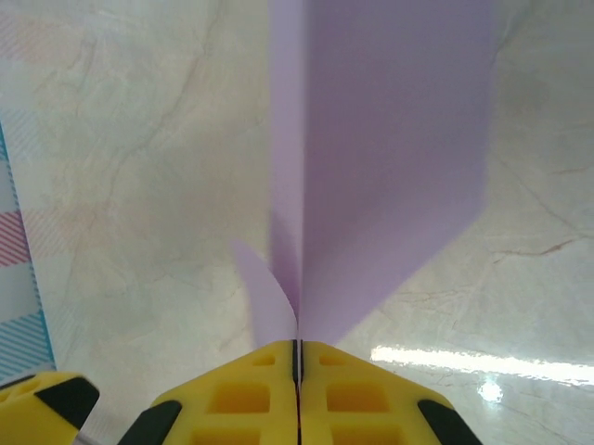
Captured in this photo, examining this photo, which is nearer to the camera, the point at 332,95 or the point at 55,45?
the point at 332,95

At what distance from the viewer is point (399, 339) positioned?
20.1 cm

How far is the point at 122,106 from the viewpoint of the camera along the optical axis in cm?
33.6

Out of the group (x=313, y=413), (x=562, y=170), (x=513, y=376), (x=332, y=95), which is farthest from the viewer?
(x=332, y=95)

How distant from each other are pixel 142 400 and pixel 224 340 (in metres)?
0.185

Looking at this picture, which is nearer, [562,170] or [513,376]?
[562,170]

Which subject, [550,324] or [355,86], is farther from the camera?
[355,86]

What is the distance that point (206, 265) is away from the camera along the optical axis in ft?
0.969

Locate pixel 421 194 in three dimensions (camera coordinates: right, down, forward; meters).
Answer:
(0.064, -0.015, 0.180)

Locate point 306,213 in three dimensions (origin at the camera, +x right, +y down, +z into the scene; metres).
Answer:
(0.009, -0.006, 0.225)

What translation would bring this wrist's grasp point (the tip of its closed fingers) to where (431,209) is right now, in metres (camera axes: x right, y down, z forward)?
(0.067, -0.042, 0.086)

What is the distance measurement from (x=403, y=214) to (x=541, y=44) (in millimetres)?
90

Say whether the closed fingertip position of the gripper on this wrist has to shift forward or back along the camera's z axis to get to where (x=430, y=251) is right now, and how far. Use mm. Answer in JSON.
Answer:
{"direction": "forward", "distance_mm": 89}

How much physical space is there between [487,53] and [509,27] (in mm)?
11

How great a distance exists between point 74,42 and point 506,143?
41.1cm

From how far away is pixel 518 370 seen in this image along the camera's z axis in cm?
16.6

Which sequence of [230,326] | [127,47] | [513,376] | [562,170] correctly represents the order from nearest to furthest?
[562,170] < [513,376] < [230,326] < [127,47]

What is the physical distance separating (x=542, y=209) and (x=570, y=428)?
9.7 centimetres

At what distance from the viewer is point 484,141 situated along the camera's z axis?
160 millimetres

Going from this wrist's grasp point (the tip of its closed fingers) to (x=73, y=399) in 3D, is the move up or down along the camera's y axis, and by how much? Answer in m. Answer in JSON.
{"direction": "down", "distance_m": 0.053}

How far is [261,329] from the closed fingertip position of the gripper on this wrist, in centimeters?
18.1

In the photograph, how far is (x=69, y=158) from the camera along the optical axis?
0.422 meters

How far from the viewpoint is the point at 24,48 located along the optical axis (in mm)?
452

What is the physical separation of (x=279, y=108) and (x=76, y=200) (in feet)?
1.059

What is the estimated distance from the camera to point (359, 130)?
195mm

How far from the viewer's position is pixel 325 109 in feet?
0.674

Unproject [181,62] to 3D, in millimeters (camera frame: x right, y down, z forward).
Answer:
(-85, -123, 276)
